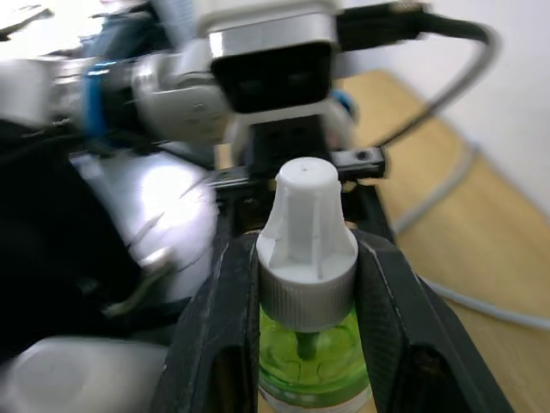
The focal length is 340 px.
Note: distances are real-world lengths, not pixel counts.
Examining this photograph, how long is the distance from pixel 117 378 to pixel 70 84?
0.28 m

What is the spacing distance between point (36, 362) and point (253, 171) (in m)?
0.30

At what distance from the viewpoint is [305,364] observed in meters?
0.10

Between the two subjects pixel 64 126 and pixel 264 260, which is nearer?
pixel 264 260

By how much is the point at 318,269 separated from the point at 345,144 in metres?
0.10

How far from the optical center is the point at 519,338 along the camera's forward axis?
8.94 inches

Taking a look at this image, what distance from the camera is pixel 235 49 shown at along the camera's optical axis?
0.10 m

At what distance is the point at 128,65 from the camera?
220mm

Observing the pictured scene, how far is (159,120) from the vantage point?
219 millimetres

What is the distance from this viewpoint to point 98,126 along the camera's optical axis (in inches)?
8.80

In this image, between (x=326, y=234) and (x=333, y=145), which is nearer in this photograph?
(x=326, y=234)

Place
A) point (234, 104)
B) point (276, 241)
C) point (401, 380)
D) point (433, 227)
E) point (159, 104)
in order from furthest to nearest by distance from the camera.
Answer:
1. point (433, 227)
2. point (159, 104)
3. point (234, 104)
4. point (276, 241)
5. point (401, 380)

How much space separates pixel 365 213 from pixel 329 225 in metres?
0.06

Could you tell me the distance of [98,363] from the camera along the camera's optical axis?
334 mm

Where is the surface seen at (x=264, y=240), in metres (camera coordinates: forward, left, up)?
(0.087, 0.003, -0.009)

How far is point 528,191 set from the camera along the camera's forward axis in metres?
0.32

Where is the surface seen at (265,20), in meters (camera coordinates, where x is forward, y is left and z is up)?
(0.103, 0.003, 0.058)

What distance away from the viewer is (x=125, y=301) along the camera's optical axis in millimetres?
871

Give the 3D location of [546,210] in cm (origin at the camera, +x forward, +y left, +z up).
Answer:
(29.7, -24.4, -0.2)

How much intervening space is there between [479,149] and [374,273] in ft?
1.22

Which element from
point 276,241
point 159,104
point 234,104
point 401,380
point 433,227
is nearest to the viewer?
point 401,380

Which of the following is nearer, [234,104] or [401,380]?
[401,380]

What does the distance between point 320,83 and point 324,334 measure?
3.35 inches
